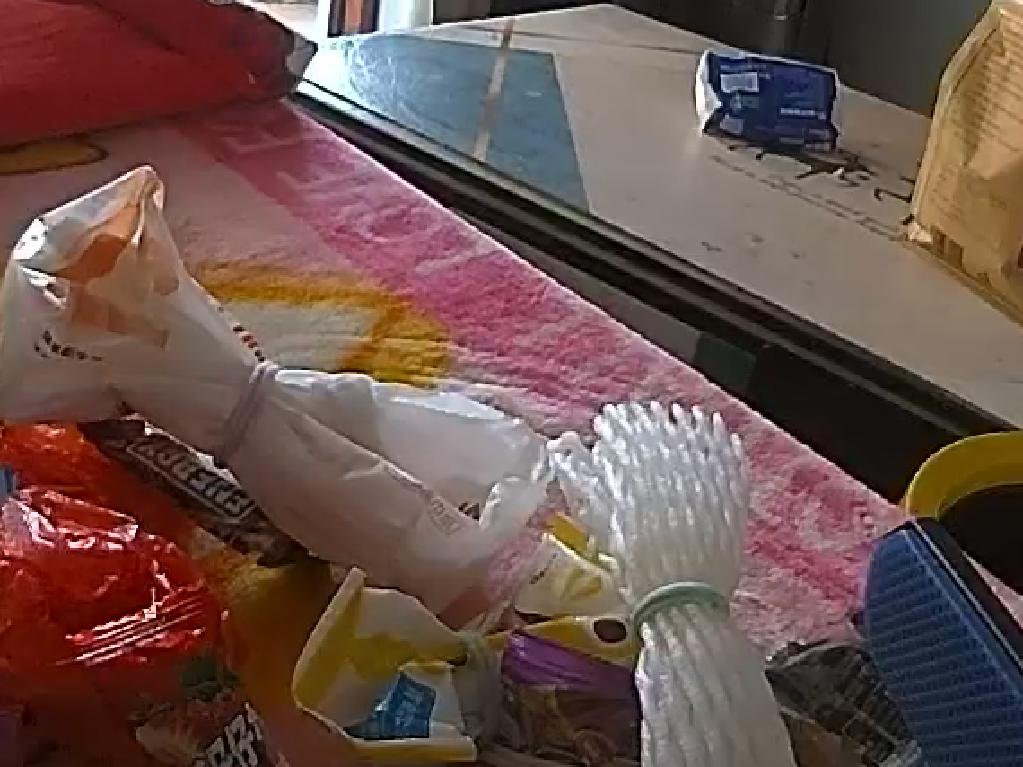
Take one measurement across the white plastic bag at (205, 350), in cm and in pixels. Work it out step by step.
Real size ≈ 15.4 cm
Edges: (5, 266), (546, 495)
Size in pixels = √((546 - 5)² + (495 - 266)²) = 587 px
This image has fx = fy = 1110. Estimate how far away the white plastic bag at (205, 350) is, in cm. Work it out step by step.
Depth = focal length × real size / size in pixels = 1110 × 15.4 / 587 = 29.1 cm
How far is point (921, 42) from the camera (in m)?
2.363
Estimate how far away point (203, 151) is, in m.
0.577
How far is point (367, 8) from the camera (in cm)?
220.4
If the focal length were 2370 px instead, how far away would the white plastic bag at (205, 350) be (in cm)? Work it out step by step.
Depth = focal length × real size / size in pixels = 2370 × 15.4 / 587 = 62.2 cm
